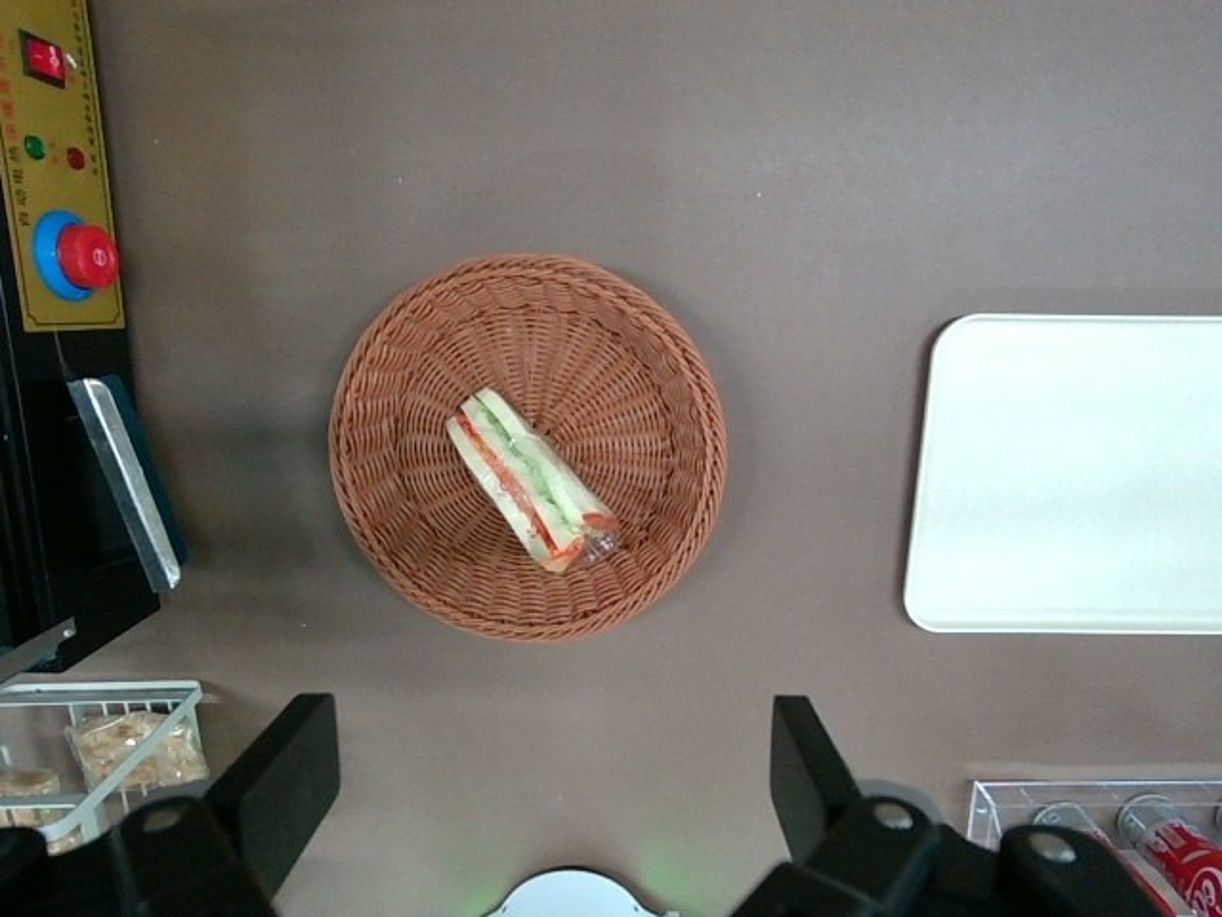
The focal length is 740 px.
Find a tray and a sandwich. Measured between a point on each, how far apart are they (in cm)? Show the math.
Tray: pixel (1068, 480), depth ≈ 59.9 cm
Sandwich: pixel (533, 480), depth ≈ 50.9 cm
Offset in the image plane ≈ 42.4 cm
Depth offset = 59.9 − 50.9 = 9.0 cm
Distance = √(offset in the image plane² + depth offset²) = √(42.4² + 9.0²) = 43.3 cm
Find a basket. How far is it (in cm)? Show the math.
Location: (413, 383)
Opposite edges: (329, 447), (726, 447)
Size in pixels = 726 − 329 = 397 px
Actual size ≈ 29.2 cm
Distance from the camera = focal length × actual size / size in pixels = 740 × 29.2 / 397 = 54.4 cm
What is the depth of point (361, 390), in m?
0.541
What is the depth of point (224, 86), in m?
0.535
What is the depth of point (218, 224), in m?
0.559
